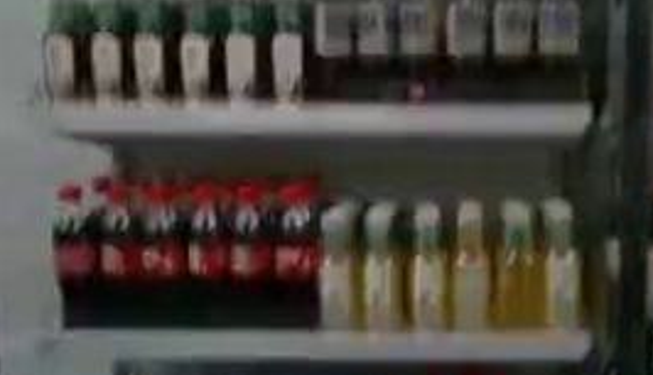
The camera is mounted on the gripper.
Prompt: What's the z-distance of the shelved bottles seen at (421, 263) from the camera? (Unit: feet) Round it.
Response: 4 feet.

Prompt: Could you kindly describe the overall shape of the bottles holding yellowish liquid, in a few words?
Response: Tall with narrower necks

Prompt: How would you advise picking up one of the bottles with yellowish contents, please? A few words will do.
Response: Grip its body, keep upright

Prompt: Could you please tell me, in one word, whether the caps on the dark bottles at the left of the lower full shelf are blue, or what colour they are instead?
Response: Red

